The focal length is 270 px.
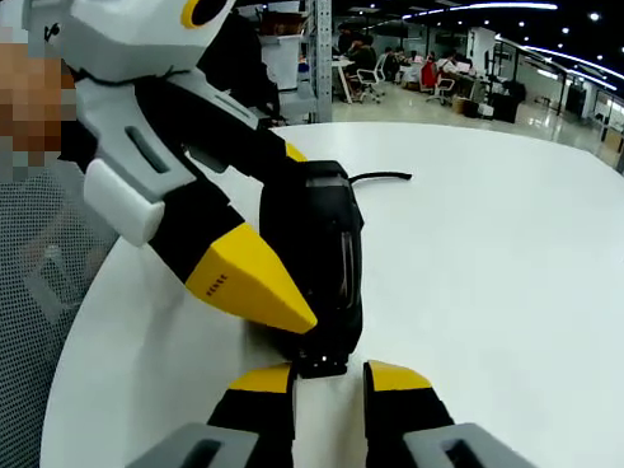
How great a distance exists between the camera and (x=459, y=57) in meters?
3.770

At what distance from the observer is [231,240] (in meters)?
0.085

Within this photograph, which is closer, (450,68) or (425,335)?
(425,335)

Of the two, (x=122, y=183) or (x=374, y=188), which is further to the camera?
(x=374, y=188)

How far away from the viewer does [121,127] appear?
0.239ft

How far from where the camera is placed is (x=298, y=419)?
0.110 m

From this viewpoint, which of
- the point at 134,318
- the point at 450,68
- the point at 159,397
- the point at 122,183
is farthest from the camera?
the point at 450,68

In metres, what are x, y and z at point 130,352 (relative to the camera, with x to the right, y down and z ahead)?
(-0.123, 0.078, 0.136)

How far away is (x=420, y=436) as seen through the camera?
2.07 inches

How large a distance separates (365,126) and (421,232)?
0.317m

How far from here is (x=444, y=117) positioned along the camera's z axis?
327.5 cm

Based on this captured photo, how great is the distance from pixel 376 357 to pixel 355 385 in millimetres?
21

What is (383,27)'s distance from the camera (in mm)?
4529

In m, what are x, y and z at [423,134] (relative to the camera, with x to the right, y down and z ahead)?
(0.200, -0.183, 0.435)

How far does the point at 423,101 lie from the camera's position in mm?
4001

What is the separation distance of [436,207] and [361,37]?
502.3 centimetres

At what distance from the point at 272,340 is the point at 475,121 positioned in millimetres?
4335

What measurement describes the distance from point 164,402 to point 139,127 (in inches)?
5.45

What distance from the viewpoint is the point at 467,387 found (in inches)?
4.38

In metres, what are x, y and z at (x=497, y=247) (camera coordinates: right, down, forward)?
(0.162, 0.011, 0.196)

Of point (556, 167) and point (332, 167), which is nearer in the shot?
point (332, 167)

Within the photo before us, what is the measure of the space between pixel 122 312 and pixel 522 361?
0.280 metres

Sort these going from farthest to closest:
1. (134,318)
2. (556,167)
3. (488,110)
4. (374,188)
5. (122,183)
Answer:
(488,110) > (556,167) > (374,188) > (134,318) > (122,183)
